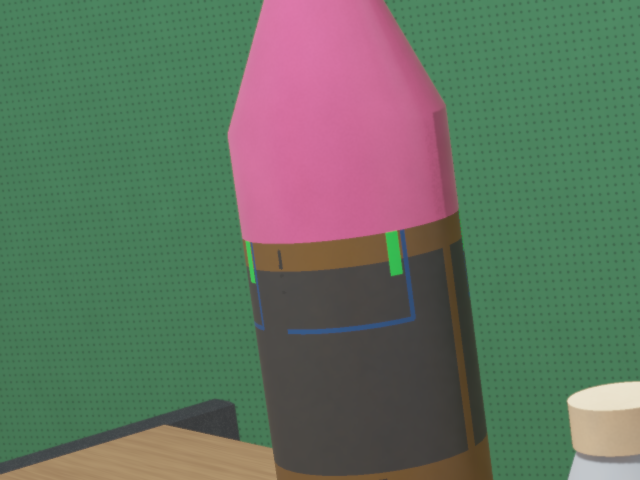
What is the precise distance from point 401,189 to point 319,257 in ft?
0.115

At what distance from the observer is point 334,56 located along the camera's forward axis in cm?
60.9

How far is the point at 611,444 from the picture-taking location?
1.664 ft

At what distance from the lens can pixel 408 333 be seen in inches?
24.21

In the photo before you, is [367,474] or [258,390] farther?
[258,390]

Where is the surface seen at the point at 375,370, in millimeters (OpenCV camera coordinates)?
(18, 43, 614)

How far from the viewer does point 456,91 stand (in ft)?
9.939

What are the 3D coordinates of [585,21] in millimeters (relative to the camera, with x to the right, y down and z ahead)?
(417, -343, 2908)

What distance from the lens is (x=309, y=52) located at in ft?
2.001

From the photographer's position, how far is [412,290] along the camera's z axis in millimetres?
614

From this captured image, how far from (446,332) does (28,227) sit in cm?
290.8

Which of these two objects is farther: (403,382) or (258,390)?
(258,390)

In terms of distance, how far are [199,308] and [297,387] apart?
8.923 feet

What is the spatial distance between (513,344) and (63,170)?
2.998 feet

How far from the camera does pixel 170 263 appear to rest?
3.344m

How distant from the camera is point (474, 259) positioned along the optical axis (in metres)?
3.073

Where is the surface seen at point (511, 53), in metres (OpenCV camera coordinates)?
(0.307, -0.299, 2.974)

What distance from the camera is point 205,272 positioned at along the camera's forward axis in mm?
3315

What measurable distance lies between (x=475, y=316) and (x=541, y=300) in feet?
0.401

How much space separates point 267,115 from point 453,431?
12.4 centimetres
